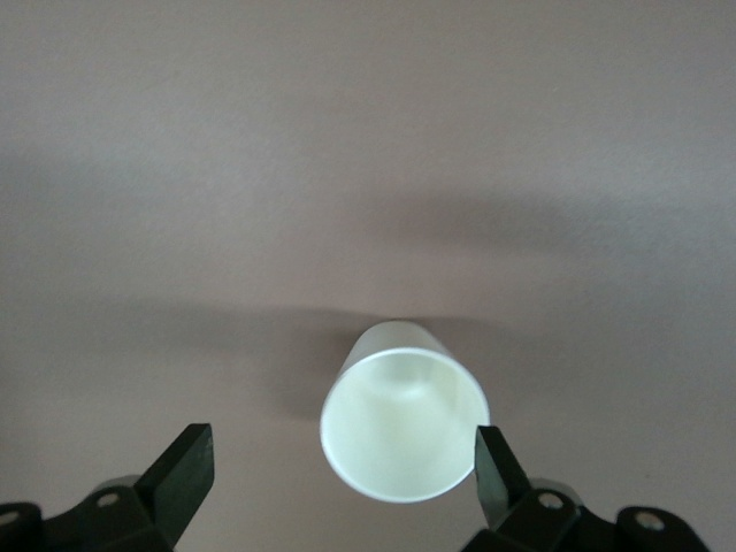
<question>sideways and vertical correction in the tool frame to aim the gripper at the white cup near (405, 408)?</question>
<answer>right by 0.031 m, then down by 0.027 m</answer>
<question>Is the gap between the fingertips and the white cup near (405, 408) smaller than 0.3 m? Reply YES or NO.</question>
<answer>YES</answer>
